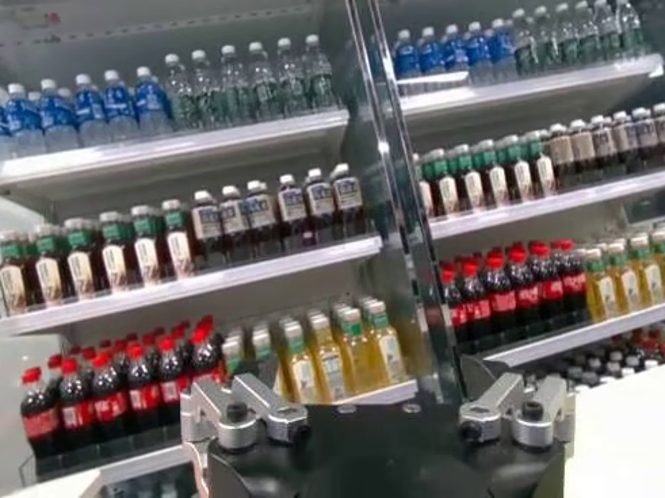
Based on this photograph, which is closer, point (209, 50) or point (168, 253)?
point (168, 253)

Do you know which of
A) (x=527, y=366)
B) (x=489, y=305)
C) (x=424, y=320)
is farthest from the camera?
(x=527, y=366)

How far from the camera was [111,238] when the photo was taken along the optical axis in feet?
3.433

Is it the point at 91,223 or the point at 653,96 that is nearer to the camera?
the point at 91,223

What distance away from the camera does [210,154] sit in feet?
3.762

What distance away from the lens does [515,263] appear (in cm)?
116.4

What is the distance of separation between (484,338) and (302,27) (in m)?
0.982

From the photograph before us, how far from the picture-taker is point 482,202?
1.170 meters

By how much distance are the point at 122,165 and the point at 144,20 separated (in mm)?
399

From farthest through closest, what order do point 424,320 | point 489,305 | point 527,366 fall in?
point 527,366
point 489,305
point 424,320

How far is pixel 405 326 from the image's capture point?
3.438 ft

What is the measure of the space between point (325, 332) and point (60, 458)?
0.627 meters

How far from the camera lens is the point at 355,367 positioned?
1064 mm

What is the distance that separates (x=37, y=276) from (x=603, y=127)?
59.41 inches

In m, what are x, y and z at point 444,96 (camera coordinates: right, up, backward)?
(0.296, 0.400, -1.172)

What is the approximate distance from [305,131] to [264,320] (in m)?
0.550

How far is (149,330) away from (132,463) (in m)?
0.412

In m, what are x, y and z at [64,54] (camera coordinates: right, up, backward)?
(-0.704, 0.509, -1.188)

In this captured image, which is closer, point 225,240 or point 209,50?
point 225,240

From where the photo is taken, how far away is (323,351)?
3.443 feet

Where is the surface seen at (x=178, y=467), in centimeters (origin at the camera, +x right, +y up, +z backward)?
(-39.5, -56.1, -113.9)

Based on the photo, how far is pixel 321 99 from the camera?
1.145 meters

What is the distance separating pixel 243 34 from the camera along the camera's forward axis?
123.4 centimetres
